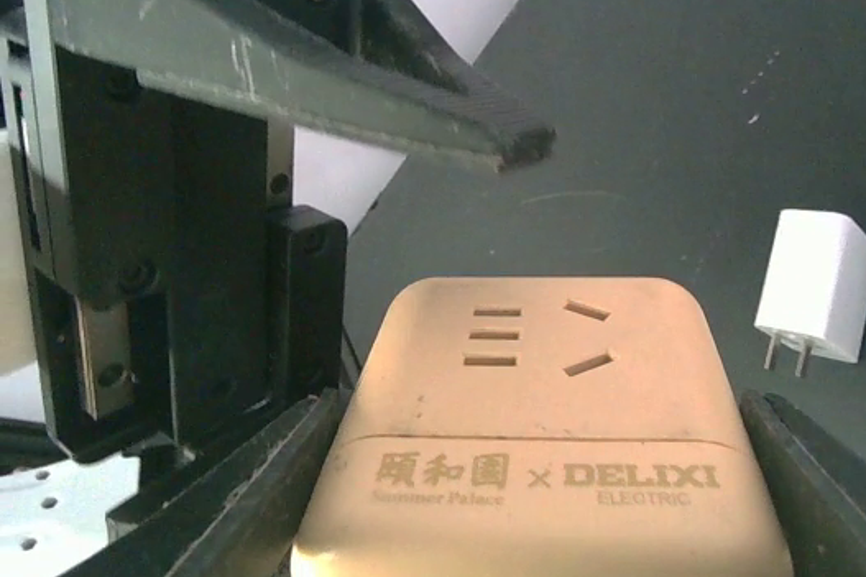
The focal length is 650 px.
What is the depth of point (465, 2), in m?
0.62
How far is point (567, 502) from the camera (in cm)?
7.3
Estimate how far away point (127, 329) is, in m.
0.14
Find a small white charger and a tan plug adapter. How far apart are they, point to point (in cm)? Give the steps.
Small white charger: pixel (812, 311), depth ≈ 24.4 cm
Tan plug adapter: pixel (543, 443), depth ≈ 8.1 cm
Gap across the image ≈ 11.0 cm
Depth gap = 24.4 - 8.1 = 16.3 cm
Distance = √(gap across the image² + depth gap²) = √(11.0² + 16.3²) = 19.7 cm
